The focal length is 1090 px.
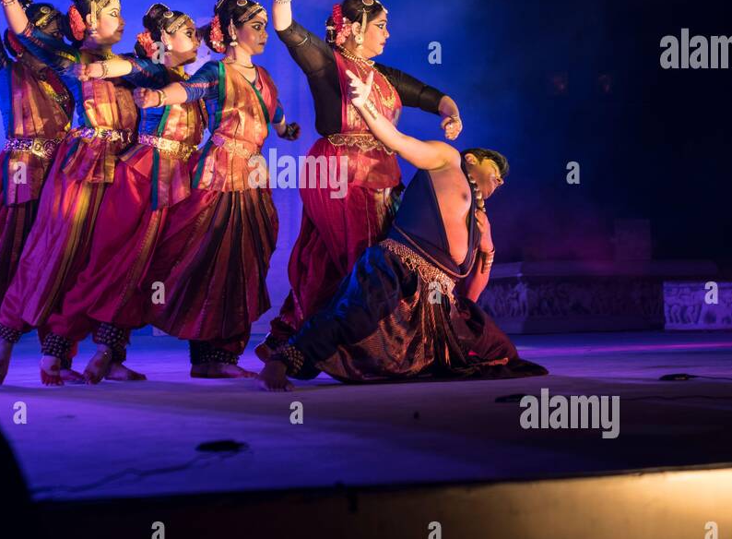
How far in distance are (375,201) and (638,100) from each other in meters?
6.67

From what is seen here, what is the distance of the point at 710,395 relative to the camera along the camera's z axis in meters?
3.60

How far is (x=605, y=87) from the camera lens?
1088cm

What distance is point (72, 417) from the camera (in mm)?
3324

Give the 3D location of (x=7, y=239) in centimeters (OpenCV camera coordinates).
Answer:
(-166, -14, 497)

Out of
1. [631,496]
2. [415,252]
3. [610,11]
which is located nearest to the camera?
[631,496]

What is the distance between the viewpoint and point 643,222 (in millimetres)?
10543

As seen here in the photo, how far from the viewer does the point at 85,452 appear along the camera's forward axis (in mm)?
2515

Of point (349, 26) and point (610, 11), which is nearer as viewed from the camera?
point (349, 26)

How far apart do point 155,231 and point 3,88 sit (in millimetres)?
1004

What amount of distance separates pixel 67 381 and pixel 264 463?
286 cm

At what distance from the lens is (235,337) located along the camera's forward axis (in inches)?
201

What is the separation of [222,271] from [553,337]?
4801mm

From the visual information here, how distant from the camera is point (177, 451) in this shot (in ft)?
8.15

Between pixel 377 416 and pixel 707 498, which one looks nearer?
pixel 707 498

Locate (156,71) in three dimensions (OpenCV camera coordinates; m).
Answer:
(-1.02, -0.96, 5.23)

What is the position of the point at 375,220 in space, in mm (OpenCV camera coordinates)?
(42, -221, 4898)

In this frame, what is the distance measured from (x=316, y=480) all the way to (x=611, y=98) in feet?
30.9

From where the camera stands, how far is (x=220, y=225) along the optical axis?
5.03 metres

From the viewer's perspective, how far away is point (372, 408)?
3.46 meters

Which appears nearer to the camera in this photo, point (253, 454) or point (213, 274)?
point (253, 454)

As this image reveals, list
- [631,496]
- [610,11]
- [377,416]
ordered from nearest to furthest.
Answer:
1. [631,496]
2. [377,416]
3. [610,11]

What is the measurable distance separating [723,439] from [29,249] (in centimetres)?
330
